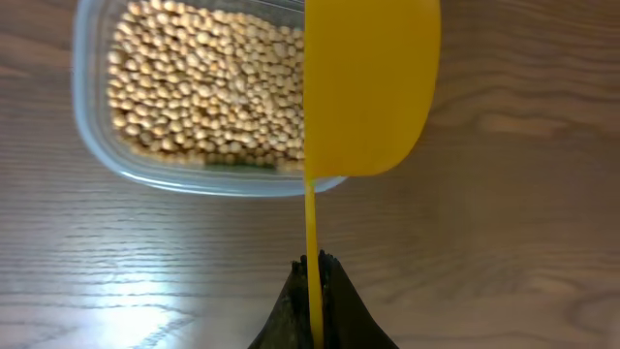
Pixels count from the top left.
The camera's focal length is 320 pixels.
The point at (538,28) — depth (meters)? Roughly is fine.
Close to 0.31 m.
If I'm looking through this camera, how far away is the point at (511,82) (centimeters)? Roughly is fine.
The camera is 32 cm from the point at (511,82).
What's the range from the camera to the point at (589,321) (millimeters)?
I'd estimate 412 mm.
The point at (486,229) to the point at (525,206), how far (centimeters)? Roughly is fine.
Somewhere around 6 cm.
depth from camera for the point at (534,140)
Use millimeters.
336 mm or so.
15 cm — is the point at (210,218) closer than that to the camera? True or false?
False.
